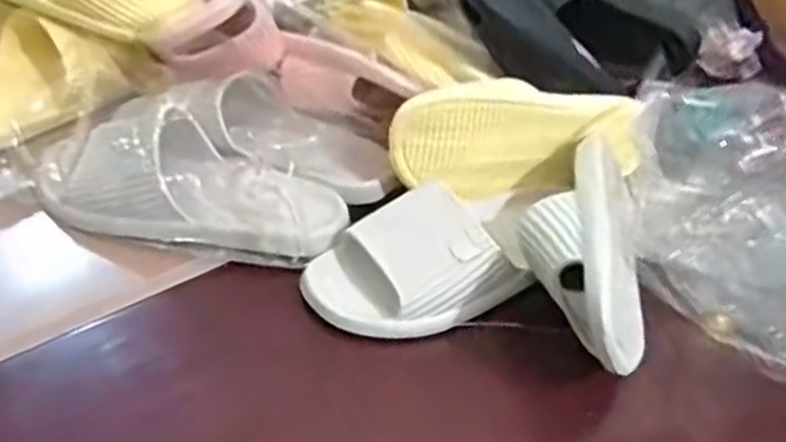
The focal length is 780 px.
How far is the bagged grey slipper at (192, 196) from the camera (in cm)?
66.9
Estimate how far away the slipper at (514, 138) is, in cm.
70.0
